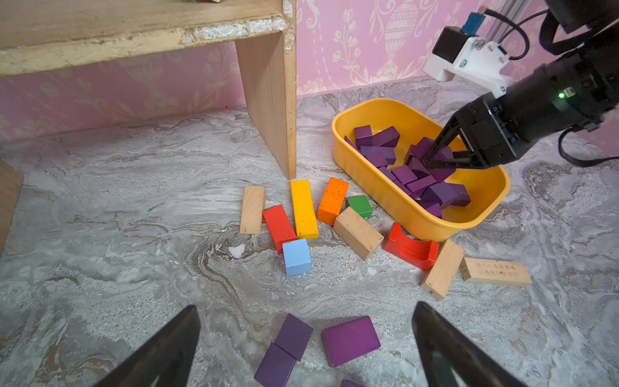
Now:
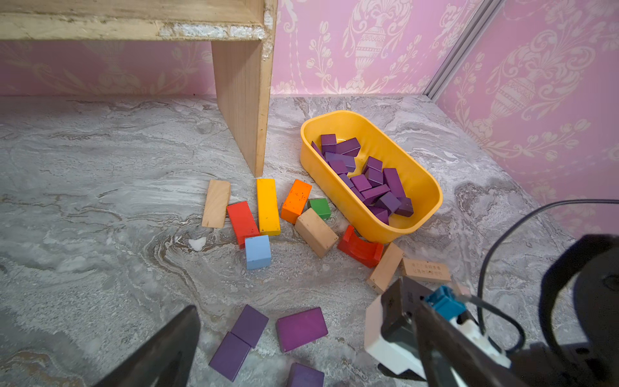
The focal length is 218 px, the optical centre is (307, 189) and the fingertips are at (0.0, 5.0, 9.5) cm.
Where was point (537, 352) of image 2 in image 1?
out of view
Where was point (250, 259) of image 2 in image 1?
[289, 265]
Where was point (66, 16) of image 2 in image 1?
[97, 38]
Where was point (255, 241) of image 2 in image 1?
[293, 245]
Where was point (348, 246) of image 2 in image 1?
[396, 247]
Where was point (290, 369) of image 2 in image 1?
[340, 385]
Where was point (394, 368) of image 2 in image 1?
out of view
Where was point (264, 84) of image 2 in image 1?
[289, 79]
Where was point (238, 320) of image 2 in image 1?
[281, 330]
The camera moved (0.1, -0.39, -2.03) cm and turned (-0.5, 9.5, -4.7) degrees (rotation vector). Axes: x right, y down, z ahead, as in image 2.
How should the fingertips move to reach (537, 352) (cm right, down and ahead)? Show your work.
Match in image 1: out of view, so can't triangulate
Depth by eye: about 14.1 cm
Right of the camera: about 15.0 cm
Down from the camera: about 9.9 cm
Offset = (right, down, depth) - fingertips = (15.0, 9.9, 14.1) - (0.0, 5.0, 9.5) = (15.0, 4.9, 4.6) cm
Between the fingers? no
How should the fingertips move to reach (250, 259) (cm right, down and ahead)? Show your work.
Match in image 1: (289, 265)
Lens distortion: small
Corrected for the turn = (289, 265) rotated by (0.5, -9.5, 4.7) degrees = (246, 262)
Disparity in x = 246 - 250 = -4 px, too small to triangulate
Depth by eye: about 26.4 cm
Right of the camera: about -6.8 cm
Down from the camera: about 7.9 cm
Offset = (right, down, depth) - fingertips = (-6.8, 7.9, 26.4) - (0.0, 5.0, 9.5) = (-6.8, 2.9, 16.9) cm
Between the fingers? no
